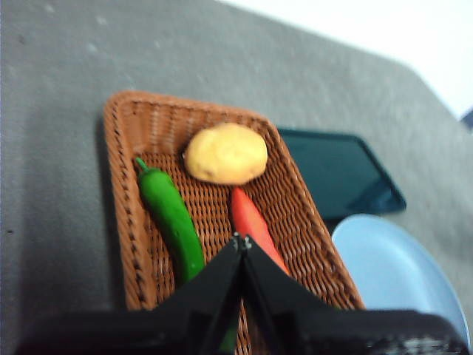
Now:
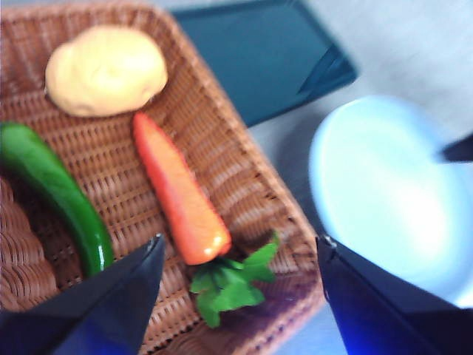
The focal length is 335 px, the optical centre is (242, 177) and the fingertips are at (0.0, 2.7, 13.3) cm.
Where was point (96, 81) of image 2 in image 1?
[224, 156]
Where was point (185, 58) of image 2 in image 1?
[283, 156]
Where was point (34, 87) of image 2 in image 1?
[169, 153]
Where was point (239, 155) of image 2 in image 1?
[314, 236]
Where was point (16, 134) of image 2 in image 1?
[162, 178]
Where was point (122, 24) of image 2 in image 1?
[244, 125]
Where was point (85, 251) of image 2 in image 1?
[187, 274]
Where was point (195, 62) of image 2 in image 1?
[290, 161]
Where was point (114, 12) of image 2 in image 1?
[239, 117]
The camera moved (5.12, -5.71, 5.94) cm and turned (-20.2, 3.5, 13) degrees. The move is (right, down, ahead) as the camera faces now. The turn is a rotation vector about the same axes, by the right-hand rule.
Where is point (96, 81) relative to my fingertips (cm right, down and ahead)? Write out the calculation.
Same point in image 1: (224, 156)
Lens distortion: small
Without the rotation = (224, 156) rotated by (20.2, -3.5, -13) degrees = (182, 38)
Disparity in x = 182 - 96 = 86 px
Pixels from centre = 182 - 242 = -60 px
Depth = (focal length × move right - pixels from centre × move ahead) / disparity = (335 × 5.12 - (-60) × 5.94) / 86 = (1715.2 - (-356.4)) / 86 = 2071.6 / 86 = 24.1 cm
Right of the camera ≈ -10.4 cm
Down from the camera ≈ -6.9 cm
From the fingertips = (right, down, depth) - fingertips = (-10.4, -6.9, 24.1) - (0.0, 2.7, 13.3) = (-10.4, -9.6, 10.8) cm
Is that point where the fingertips would close? no
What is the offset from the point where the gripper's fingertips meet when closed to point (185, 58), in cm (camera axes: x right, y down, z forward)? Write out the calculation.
Same point in image 1: (283, 156)
Lens distortion: small
Without the rotation = (283, 156) rotated by (20.2, -3.5, -13) degrees = (245, 23)
Disparity in x = 245 - 185 = 60 px
Pixels from centre = 245 - 242 = 3 px
Depth = (focal length × move right - pixels from centre × move ahead) / disparity = (335 × 5.12 - 3 × 5.94) / 60 = (1715.2 - 17.82) / 60 = 1697.38 / 60 = 28.3 cm
Right of the camera = (x - centre x) × depth / focal length = (185 - 242) × 28.3 / 335 = -4.8 cm
Down from the camera = (y - centre y) × depth / focal length = (58 - 177) × 28.3 / 335 = -10.1 cm
From the fingertips = (right, down, depth) - fingertips = (-4.8, -10.1, 28.3) - (0.0, 2.7, 13.3) = (-4.8, -12.8, 15.0) cm
Is that point where the fingertips would close? no
